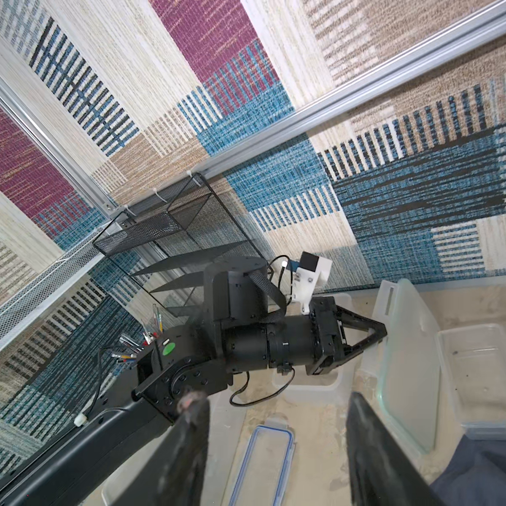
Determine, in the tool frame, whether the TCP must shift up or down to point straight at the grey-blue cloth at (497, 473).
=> down
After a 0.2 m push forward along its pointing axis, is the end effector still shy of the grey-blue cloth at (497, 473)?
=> no
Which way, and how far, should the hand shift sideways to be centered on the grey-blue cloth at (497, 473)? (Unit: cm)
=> 23.7 cm right
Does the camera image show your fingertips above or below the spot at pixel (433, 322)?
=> below
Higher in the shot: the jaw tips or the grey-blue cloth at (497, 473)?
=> the jaw tips
